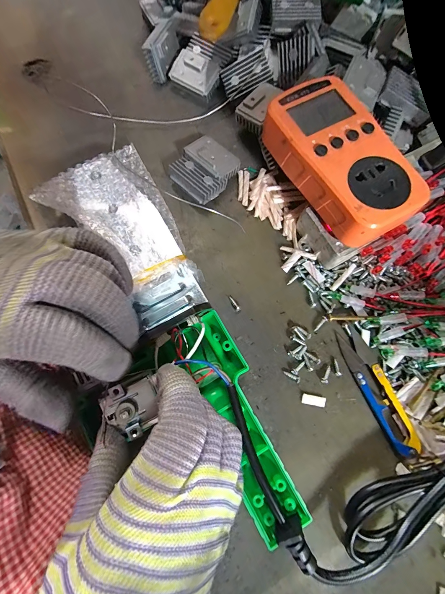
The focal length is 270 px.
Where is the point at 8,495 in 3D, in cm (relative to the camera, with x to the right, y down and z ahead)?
(-12.3, 11.4, 15.3)

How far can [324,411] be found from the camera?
211 mm

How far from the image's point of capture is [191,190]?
23.3cm

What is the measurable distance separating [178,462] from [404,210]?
19.9 centimetres

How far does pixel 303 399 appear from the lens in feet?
0.69

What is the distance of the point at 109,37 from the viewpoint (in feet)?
0.97

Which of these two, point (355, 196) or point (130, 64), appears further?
point (130, 64)

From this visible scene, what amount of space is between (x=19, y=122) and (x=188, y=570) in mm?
373

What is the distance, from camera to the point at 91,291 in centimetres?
12.3

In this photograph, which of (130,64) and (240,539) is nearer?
(240,539)

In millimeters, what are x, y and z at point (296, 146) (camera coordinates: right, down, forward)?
(54, -109, 193)

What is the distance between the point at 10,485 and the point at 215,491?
0.13m

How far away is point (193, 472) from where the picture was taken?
0.388 feet

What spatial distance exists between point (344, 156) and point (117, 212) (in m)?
0.17

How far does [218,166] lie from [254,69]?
10.8 centimetres

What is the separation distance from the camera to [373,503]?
0.605 ft

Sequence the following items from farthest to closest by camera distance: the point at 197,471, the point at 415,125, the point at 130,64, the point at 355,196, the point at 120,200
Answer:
the point at 130,64, the point at 415,125, the point at 120,200, the point at 355,196, the point at 197,471

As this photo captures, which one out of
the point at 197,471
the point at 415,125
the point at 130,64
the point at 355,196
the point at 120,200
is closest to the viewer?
the point at 197,471

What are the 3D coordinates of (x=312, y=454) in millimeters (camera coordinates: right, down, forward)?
(68, 119, 202)

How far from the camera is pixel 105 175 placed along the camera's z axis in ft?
0.71

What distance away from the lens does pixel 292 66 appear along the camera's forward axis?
0.25 m

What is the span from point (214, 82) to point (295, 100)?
11.0cm

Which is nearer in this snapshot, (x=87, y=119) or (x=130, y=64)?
(x=87, y=119)
